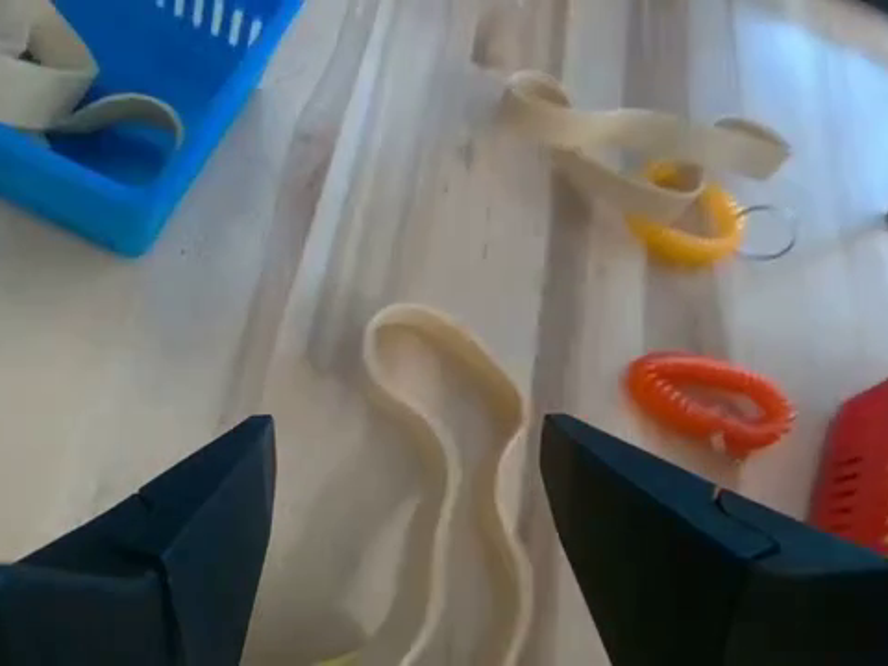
What is the maximum extent of the orange coil in inches? Reply in plain English.
2.5 inches or so.
Can you estimate how wide the orange coil actually is in inches? Reply in plain English.
About 1.2 inches, judging by the image.
